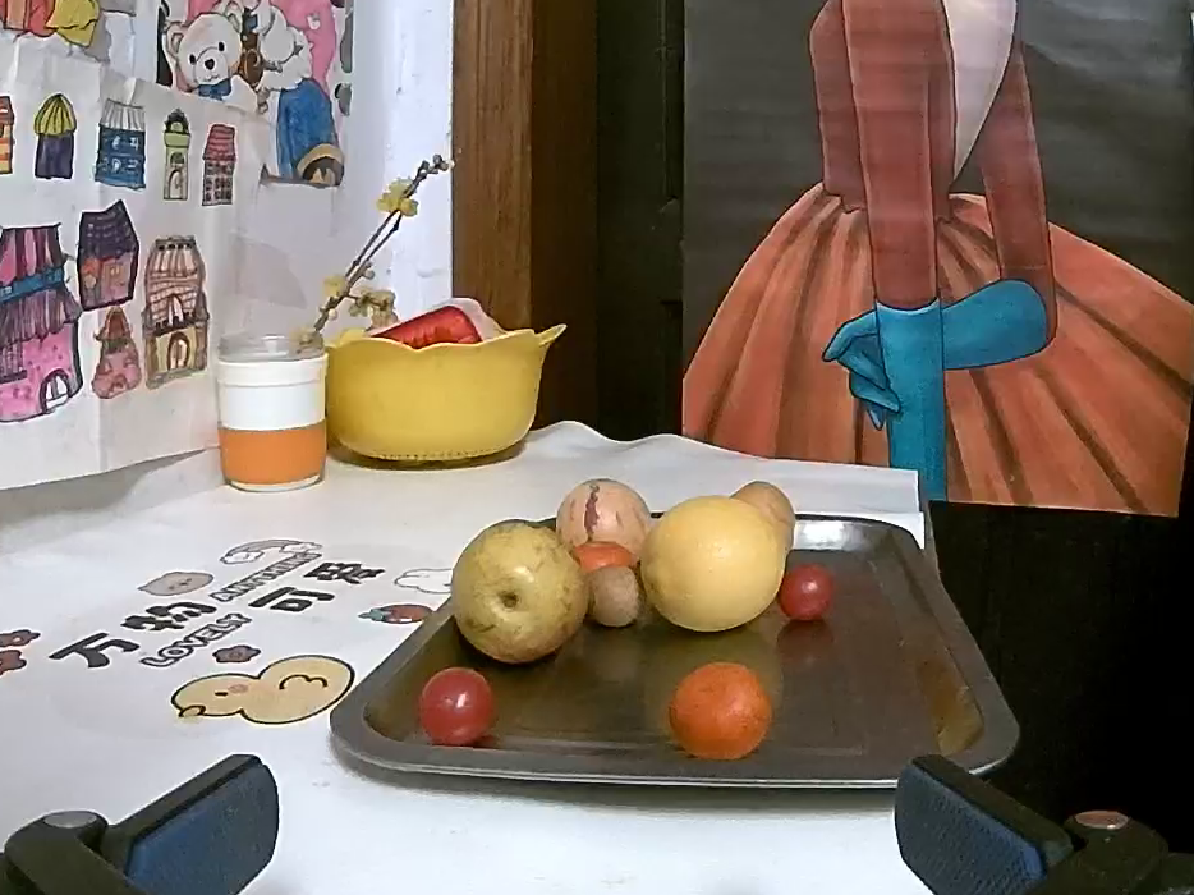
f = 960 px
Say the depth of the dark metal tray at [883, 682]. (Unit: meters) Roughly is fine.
0.33m
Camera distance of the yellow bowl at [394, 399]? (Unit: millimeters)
698mm
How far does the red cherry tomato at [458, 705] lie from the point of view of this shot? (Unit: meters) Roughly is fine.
0.29m
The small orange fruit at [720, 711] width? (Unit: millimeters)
30mm
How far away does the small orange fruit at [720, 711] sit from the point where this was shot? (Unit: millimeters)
268mm
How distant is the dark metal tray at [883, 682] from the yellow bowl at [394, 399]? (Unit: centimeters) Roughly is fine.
47cm
